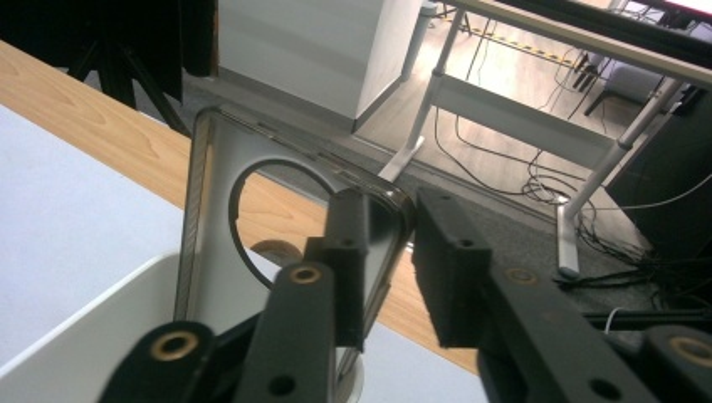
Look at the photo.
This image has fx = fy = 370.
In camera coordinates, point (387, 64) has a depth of 180.6 cm.
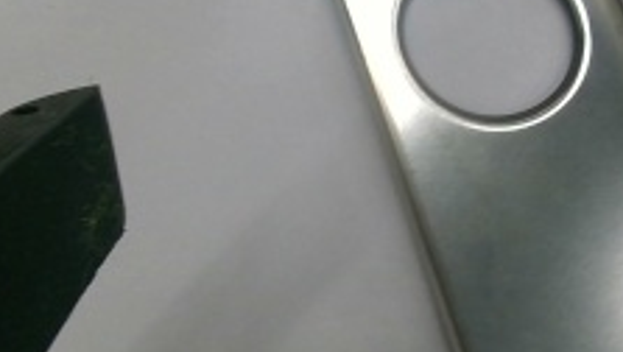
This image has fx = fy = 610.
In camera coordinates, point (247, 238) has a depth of 15.7 cm.
